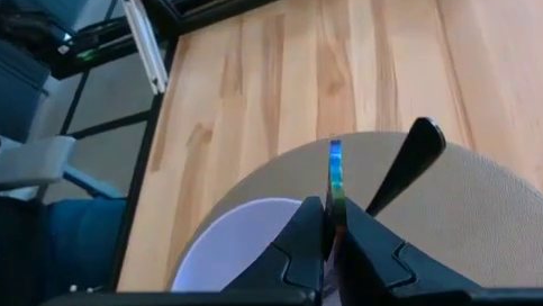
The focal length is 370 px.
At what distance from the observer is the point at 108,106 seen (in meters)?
2.187

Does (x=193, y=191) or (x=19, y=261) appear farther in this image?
(x=19, y=261)

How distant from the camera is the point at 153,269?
39.5cm

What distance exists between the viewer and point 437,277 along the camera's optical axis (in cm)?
6.1

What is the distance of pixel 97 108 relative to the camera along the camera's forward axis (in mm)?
2234

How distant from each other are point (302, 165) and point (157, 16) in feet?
1.135

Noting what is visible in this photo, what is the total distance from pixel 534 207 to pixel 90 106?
242.3 cm

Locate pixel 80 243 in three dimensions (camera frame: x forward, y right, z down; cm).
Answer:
(65.1, -32.6, 15.5)

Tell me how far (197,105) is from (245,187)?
0.157m

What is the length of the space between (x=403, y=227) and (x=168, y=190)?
272 millimetres

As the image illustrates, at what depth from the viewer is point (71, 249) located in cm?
64.9

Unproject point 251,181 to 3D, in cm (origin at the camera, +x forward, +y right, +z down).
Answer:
(38.7, -2.0, 3.0)

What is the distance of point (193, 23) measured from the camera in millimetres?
563

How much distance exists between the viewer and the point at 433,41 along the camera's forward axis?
14.23 inches

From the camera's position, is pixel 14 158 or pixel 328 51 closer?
pixel 328 51

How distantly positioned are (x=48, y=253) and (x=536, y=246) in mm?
710

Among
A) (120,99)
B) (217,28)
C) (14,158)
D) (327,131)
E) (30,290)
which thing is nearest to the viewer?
(327,131)

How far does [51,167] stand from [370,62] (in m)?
0.623

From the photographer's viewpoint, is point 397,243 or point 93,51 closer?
point 397,243

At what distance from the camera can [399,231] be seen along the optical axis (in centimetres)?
29.2

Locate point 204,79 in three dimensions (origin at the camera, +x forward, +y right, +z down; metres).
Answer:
(0.507, -0.091, -0.100)

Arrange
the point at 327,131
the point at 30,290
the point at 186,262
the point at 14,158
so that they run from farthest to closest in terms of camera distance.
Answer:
the point at 14,158, the point at 30,290, the point at 327,131, the point at 186,262

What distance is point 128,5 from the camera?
0.515 metres
